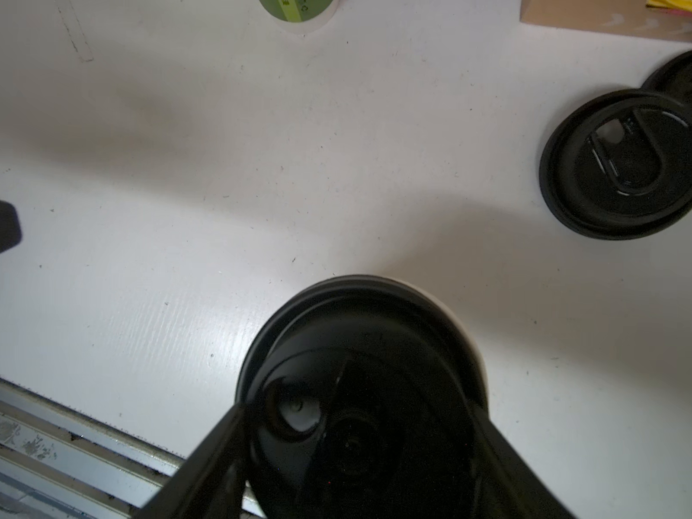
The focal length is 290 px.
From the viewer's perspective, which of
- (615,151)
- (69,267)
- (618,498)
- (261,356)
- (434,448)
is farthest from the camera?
(69,267)

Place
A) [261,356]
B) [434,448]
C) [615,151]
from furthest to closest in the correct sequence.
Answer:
[615,151]
[261,356]
[434,448]

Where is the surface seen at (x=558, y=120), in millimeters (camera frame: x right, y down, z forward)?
(152, -93, 201)

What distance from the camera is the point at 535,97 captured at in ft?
0.667

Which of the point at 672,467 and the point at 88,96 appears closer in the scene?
the point at 672,467

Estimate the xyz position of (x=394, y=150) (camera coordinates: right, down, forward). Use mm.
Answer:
(37, -76, 215)

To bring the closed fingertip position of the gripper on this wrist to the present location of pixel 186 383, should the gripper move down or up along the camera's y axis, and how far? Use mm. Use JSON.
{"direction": "down", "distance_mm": 42}

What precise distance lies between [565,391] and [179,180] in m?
0.321

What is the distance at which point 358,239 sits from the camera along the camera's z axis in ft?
0.712

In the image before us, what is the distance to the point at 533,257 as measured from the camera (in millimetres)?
202

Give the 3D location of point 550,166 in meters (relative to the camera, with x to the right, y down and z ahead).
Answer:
(0.138, -0.059, 0.191)

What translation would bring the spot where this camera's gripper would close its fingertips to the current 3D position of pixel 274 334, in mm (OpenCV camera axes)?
(-27, -24, 7)

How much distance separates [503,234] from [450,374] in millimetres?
156

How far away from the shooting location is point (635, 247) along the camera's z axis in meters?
0.194

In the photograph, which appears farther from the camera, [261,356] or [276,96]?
[276,96]

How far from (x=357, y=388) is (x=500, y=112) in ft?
0.699

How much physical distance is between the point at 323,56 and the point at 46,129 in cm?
24.0

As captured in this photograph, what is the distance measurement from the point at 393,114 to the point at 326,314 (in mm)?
176

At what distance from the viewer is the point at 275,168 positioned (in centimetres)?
22.6

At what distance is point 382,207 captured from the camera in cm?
21.5

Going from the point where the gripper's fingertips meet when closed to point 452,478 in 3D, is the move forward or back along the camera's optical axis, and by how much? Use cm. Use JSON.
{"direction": "back", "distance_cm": 1.8}

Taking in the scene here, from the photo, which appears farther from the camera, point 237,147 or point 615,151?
point 237,147

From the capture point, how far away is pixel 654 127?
0.163m

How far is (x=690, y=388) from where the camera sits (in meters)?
0.188

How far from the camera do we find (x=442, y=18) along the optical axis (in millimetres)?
212

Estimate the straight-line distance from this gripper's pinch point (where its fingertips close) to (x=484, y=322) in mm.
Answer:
146

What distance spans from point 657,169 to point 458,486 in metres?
0.208
